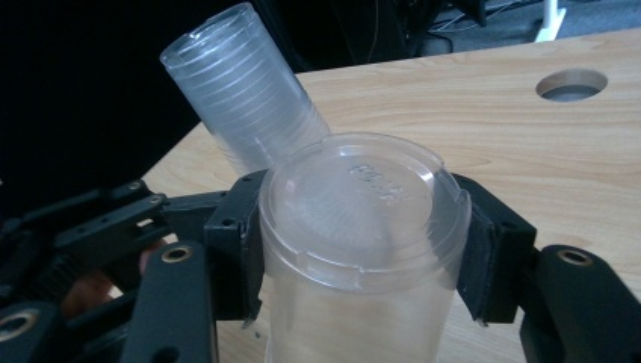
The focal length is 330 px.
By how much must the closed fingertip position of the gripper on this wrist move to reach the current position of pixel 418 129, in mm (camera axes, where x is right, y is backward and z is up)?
(90, -221, 59)

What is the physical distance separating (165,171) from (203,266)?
0.51m

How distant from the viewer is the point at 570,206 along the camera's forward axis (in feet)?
0.69

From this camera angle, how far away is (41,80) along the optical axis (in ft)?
2.74

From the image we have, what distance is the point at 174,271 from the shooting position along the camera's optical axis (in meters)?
0.06

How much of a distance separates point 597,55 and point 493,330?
0.921 feet

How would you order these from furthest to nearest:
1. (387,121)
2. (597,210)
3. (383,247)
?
(387,121) > (597,210) > (383,247)

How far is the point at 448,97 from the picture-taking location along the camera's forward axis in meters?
0.35

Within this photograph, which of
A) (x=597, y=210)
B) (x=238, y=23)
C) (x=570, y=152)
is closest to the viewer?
(x=238, y=23)

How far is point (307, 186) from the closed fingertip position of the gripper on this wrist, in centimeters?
2.5

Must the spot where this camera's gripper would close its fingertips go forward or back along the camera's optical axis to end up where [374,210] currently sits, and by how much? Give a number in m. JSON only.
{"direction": "back", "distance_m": 0.028}

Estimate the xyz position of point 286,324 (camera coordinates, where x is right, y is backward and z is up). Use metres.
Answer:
(-0.009, -0.085, -0.037)

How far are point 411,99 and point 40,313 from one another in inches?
14.75

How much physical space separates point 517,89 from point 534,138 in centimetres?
7.3

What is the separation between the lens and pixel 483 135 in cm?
28.9

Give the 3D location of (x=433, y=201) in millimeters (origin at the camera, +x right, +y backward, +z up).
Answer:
(29, -84, -5)

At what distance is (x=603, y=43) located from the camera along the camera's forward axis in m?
0.31

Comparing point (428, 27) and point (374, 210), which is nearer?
point (374, 210)

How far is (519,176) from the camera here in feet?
0.80

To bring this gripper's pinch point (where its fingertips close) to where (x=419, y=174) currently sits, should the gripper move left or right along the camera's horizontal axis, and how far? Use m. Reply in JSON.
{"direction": "right", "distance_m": 0.018}

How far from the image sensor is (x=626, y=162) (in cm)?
21.7

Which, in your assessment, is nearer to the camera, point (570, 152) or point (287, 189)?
point (287, 189)

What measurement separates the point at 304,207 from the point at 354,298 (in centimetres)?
2.6

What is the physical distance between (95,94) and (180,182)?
694 millimetres

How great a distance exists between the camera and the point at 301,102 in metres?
0.17

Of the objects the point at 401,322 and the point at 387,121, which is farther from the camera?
the point at 387,121

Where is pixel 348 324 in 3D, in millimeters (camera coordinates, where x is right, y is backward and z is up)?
(7, -76, -33)
